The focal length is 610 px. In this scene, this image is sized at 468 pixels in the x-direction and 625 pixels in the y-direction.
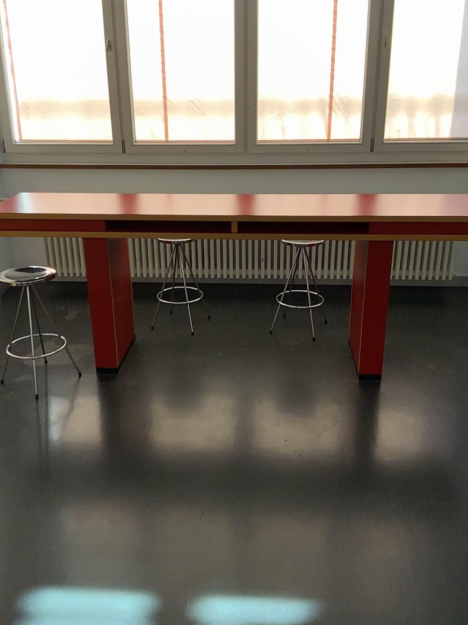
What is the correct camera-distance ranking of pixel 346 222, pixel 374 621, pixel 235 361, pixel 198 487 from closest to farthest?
pixel 374 621 < pixel 198 487 < pixel 346 222 < pixel 235 361

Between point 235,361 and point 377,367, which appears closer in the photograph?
point 377,367

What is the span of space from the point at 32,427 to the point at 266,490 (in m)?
1.13

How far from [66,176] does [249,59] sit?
1.54 m

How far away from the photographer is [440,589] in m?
1.96

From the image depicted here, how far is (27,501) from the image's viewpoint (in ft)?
7.67

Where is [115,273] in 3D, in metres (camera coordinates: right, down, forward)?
(-0.62, -0.20, 3.15)

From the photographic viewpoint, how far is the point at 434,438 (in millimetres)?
2711

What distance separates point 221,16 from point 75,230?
6.68ft

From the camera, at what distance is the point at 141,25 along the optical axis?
414 cm

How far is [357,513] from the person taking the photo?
229 centimetres

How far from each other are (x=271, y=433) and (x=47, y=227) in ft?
4.80

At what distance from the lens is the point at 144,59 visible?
4.21 metres

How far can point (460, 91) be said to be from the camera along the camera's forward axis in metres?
4.16

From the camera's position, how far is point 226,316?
402 centimetres

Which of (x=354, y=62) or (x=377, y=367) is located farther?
(x=354, y=62)

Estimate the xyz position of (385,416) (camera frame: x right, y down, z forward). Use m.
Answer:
(0.72, 0.49, 2.89)

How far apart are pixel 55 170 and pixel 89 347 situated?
1.56m

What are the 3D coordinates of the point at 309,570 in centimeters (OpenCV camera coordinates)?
(25, 85, 204)

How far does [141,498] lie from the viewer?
236 centimetres

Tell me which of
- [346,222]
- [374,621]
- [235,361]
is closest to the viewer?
[374,621]

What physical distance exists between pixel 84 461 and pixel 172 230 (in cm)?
114

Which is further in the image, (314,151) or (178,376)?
(314,151)
